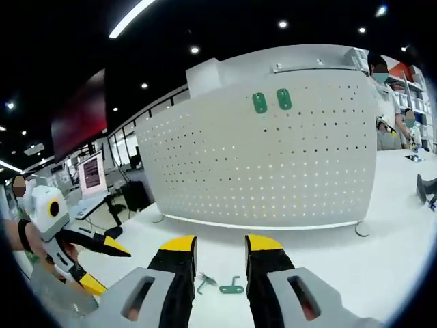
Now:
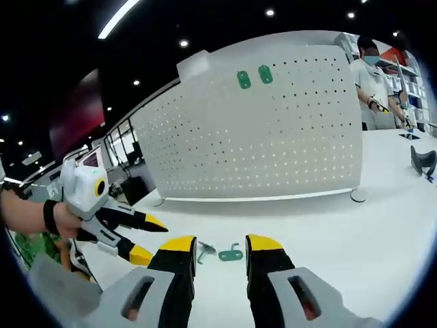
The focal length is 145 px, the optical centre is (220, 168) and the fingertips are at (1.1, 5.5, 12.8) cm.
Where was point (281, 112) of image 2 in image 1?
[296, 142]
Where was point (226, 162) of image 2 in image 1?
[230, 180]
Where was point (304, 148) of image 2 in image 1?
[315, 180]
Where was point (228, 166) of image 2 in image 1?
[232, 185]
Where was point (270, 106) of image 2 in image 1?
[285, 134]
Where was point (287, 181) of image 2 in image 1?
[294, 211]
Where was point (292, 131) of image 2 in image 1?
[305, 163]
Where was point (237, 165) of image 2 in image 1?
[242, 184]
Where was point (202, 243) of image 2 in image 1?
[202, 274]
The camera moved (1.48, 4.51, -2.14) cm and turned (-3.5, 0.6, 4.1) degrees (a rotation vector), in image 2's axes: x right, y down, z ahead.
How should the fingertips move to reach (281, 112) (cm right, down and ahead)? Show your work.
Same point in image 1: (296, 142)
Lens distortion: too large to triangulate
Depth ~ 28.1 cm
Right of the camera ~ 13.4 cm
Down from the camera ~ -12.4 cm
From the fingertips = (right, down, depth) - fingertips = (13.4, -12.4, 28.1) - (1.1, 5.5, 12.8) = (12.3, -17.9, 15.3) cm
Would closing now pinch that exact spot? no
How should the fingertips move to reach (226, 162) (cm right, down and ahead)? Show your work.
Same point in image 1: (230, 180)
Lens distortion: small
Without the rotation = (230, 180) rotated by (3.5, -0.6, -4.1) degrees = (229, 170)
Disparity in y = 170 - 162 = 8 px, too small to triangulate
Depth ~ 38.6 cm
Right of the camera = (x - centre x) * depth / focal length = (226 - 220) * 38.6 / 145 = 1.6 cm
Down from the camera = (y - centre y) * depth / focal length = (162 - 168) * 38.6 / 145 = -1.6 cm
From the fingertips = (right, down, depth) - fingertips = (1.6, -1.6, 38.6) - (1.1, 5.5, 12.8) = (0.5, -7.1, 25.8) cm
Would closing now pinch that exact spot? no
